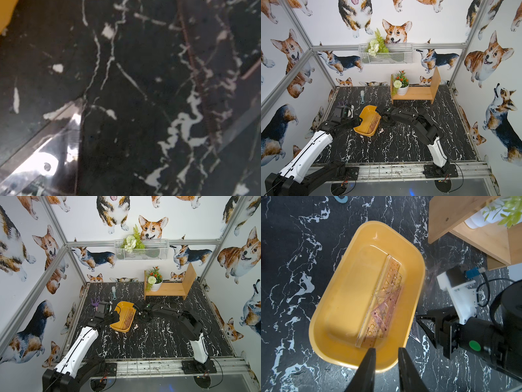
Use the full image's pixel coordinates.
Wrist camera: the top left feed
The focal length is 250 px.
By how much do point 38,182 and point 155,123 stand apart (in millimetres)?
58

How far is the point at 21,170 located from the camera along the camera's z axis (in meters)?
0.108

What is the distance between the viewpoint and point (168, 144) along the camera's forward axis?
11.3 centimetres

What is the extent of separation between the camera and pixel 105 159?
11.1cm

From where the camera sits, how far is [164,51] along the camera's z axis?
10.7 centimetres

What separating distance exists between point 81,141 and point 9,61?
45mm

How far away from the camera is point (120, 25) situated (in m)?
0.104

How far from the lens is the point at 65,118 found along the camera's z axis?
0.350ft

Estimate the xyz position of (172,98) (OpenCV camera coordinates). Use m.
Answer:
(0.016, 0.000, 0.110)

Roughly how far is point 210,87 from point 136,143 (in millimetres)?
37

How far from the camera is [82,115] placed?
0.107 m

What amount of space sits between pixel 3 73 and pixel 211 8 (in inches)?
3.47

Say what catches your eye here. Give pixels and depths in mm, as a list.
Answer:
- small set square (29,183): 109 mm
- large set square (207,55): 109 mm

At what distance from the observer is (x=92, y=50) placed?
105 mm

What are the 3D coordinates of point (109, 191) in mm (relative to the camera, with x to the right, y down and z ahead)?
(-10, 40, 113)
